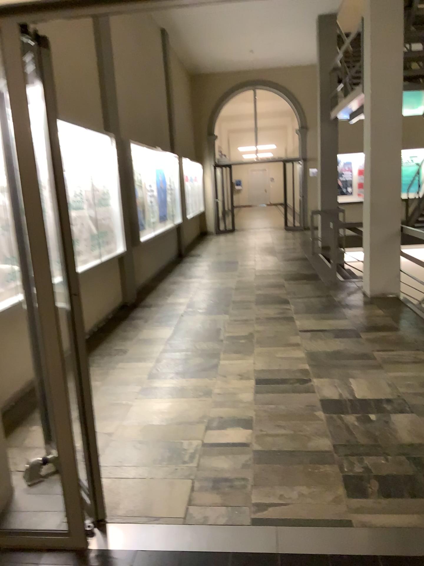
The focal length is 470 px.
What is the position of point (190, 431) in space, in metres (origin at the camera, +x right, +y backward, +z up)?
(-0.13, -2.90, -0.95)

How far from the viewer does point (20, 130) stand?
1.73 meters

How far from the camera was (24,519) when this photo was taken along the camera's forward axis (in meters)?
2.18

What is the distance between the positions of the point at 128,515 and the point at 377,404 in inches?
69.5

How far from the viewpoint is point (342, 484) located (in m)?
2.30

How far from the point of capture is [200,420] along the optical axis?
304 centimetres

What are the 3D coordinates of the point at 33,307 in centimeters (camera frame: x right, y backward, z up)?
(-69, -182, -12)

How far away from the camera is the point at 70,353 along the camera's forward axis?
201 centimetres

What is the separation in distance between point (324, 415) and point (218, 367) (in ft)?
3.70

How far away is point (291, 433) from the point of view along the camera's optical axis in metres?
2.80

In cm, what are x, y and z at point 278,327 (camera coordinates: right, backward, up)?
(68, -476, -51)

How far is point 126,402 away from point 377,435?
169 cm

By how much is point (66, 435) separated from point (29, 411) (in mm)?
207

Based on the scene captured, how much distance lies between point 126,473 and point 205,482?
17.0 inches

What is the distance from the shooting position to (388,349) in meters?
4.04

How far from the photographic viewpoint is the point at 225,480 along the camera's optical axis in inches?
94.6

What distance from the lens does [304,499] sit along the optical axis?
2205 mm
